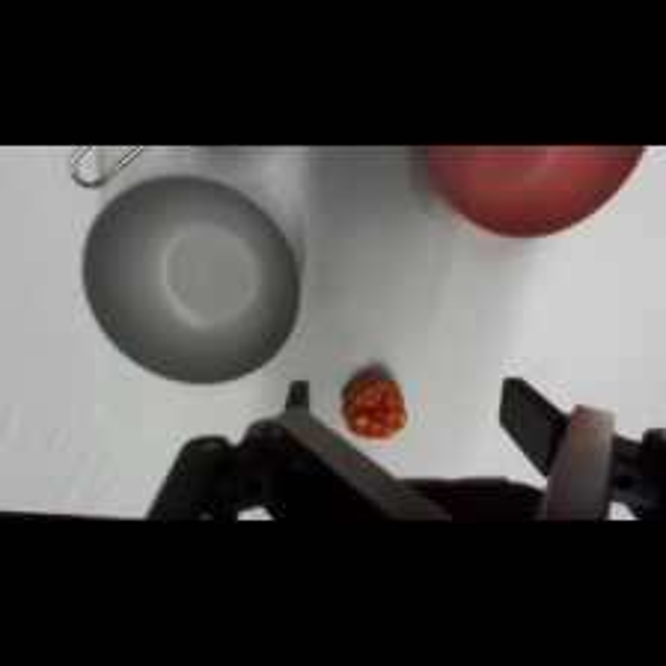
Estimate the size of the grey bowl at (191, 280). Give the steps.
Real span ~ 17.8 cm
Opposite edges: (84, 280), (298, 280)
Span in pixels = 298 - 84 = 214 px
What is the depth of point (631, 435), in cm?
43.9
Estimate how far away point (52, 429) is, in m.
0.399
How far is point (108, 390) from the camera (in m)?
0.388
